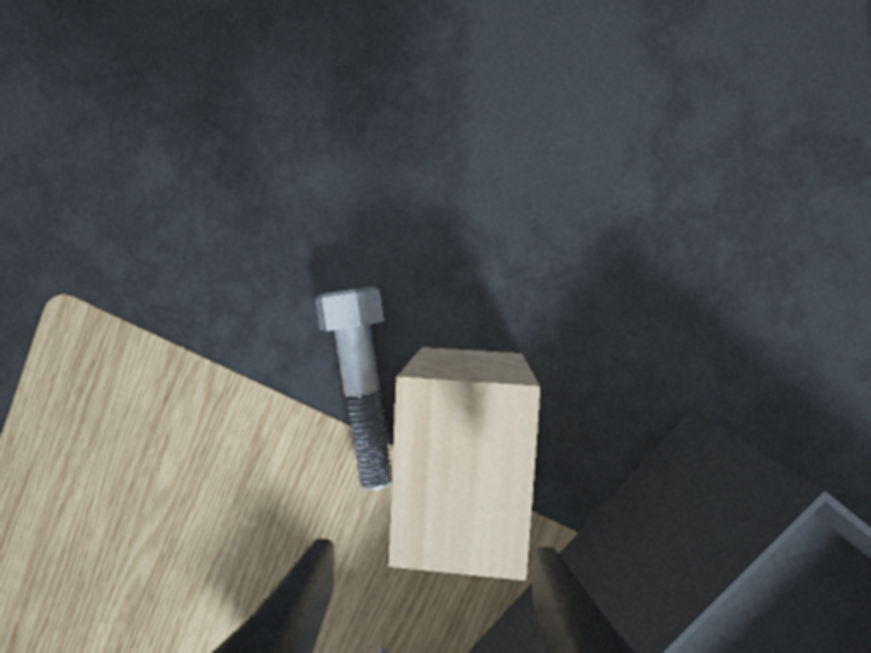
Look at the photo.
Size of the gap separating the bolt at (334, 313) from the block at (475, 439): 0.9 cm
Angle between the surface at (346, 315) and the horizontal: 0°
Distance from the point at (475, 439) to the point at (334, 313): 8.2 cm
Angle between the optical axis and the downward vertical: 8°
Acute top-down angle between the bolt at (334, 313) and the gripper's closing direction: 80°
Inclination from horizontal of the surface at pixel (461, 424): 0°
